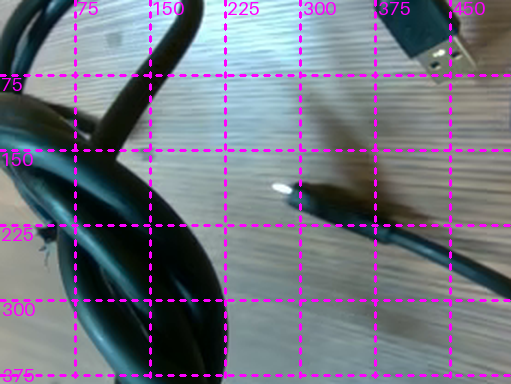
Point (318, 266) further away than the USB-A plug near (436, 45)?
Yes.
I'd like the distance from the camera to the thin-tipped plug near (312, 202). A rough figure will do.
225 millimeters.
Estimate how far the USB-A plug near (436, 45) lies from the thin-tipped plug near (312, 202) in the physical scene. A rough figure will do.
72 millimeters.
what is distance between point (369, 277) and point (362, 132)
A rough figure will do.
52 millimeters.
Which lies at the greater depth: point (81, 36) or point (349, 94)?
Point (81, 36).
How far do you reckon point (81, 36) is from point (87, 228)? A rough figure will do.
232 millimeters.
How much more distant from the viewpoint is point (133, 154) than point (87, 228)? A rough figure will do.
202 millimeters.
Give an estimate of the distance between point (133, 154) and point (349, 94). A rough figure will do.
113 millimeters.
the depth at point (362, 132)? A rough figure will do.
212 millimeters.
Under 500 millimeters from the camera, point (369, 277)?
Yes.
